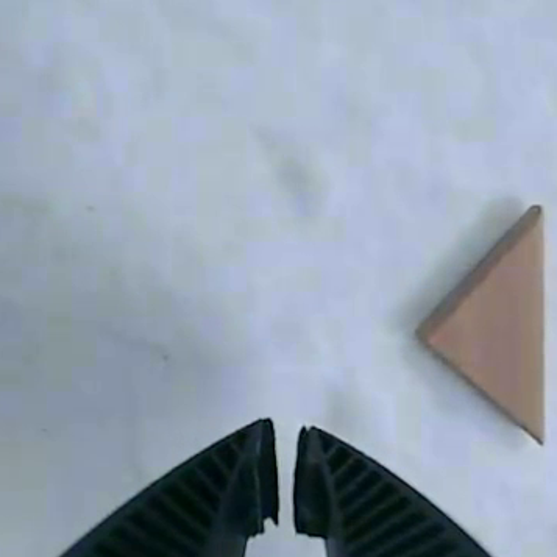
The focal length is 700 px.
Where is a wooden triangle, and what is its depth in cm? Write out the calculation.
Position in the image: (496, 328)
Endpoints: (422, 324), (543, 324)
Apparent size = 543 - 422 = 121 px
Real size ≈ 2.4 cm
Distance = focal length · real size / apparent size = 700 · 2.4 / 121 = 13.9 cm
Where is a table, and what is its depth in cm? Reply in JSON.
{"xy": [108, 153], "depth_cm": 14.2}
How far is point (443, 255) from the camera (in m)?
0.143
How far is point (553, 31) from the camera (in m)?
0.132
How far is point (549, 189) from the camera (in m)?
0.138
